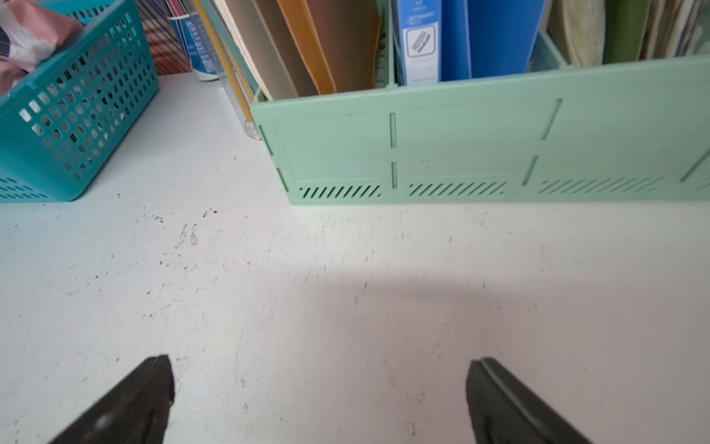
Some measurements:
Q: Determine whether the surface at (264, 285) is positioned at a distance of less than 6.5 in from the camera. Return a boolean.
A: False
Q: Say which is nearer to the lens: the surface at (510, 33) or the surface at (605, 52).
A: The surface at (510, 33).
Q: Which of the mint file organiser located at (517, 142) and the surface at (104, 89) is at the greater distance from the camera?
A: The surface at (104, 89).
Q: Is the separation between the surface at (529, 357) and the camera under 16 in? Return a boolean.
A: True
